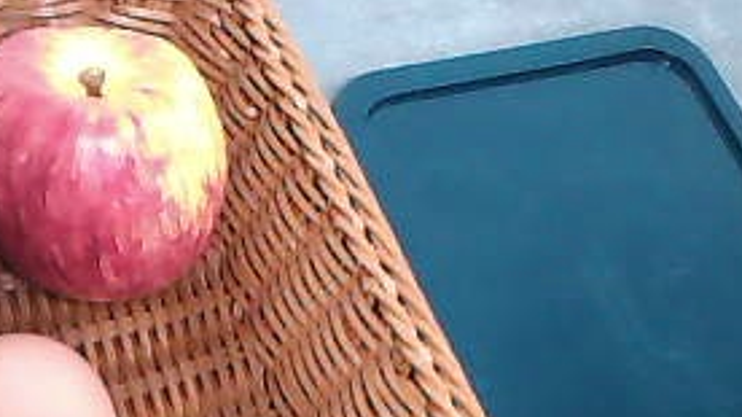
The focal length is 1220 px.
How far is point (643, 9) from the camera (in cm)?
51.7
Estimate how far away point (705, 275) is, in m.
0.444
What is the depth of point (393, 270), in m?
0.339
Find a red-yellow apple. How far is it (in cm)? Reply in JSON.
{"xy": [92, 125], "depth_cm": 31.6}
